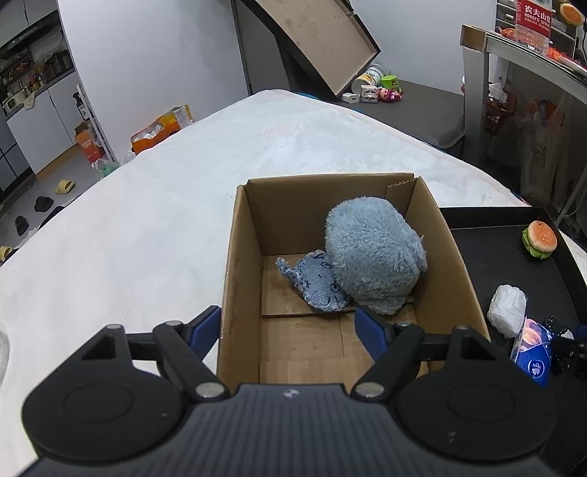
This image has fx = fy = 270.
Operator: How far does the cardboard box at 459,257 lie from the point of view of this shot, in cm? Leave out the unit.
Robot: 15.5
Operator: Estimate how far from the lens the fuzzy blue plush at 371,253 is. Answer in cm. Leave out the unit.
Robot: 18.3
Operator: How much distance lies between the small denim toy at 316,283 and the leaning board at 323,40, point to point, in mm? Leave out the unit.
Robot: 692
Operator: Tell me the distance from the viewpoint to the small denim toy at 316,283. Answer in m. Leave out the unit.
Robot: 0.228
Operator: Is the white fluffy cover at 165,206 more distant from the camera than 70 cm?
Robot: nope
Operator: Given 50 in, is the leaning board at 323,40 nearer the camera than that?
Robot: yep
